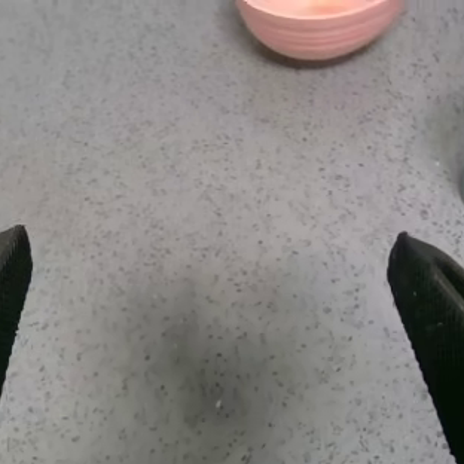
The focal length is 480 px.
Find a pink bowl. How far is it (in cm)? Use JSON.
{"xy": [310, 34], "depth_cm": 34.9}
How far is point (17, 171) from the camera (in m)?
0.434
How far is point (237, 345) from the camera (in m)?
0.323
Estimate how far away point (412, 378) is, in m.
0.291
